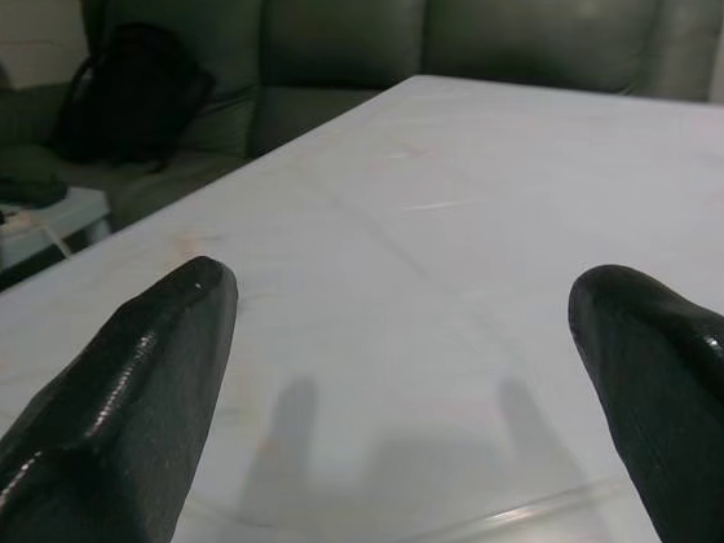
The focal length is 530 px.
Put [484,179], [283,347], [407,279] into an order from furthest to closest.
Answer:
[484,179], [407,279], [283,347]

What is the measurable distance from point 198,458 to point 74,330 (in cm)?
18.3

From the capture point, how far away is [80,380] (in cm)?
6.3

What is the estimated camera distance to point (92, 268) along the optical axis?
0.28 m

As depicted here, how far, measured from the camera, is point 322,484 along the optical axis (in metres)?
0.17

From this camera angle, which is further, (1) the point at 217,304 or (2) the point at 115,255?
(2) the point at 115,255

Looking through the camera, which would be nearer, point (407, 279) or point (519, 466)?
point (519, 466)

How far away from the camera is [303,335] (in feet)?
0.78

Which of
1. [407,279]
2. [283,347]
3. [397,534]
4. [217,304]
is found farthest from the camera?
[407,279]

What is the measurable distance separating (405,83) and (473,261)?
0.55m

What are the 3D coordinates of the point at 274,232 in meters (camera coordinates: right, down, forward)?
(-0.055, -0.025, 0.331)

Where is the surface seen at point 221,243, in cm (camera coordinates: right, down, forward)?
(-8.4, -1.7, 31.5)

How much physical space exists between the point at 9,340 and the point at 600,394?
0.24 meters

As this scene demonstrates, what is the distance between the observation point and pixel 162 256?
29.9 cm

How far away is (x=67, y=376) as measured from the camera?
6.4cm

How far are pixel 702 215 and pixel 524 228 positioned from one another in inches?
5.29

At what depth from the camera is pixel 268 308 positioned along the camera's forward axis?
25.6cm

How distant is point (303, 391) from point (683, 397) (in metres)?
0.15

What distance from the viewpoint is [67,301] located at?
256 millimetres

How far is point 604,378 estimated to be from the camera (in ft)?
0.30

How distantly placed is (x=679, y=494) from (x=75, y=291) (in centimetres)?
26.9

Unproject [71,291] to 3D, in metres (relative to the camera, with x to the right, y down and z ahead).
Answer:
(-0.146, 0.010, 0.264)

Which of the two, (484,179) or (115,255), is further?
(484,179)
